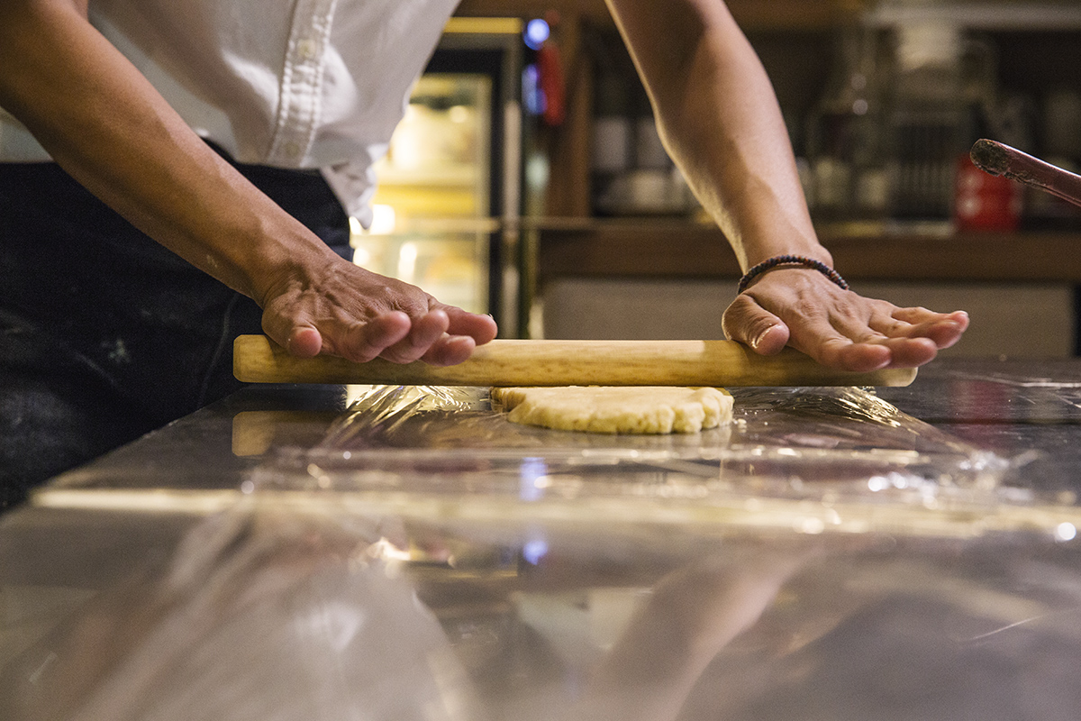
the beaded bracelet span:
6.6 centimeters
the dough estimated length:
13.0 centimeters
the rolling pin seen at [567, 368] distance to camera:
80.2 centimeters
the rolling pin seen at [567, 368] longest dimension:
41.2 centimeters
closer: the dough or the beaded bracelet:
the dough
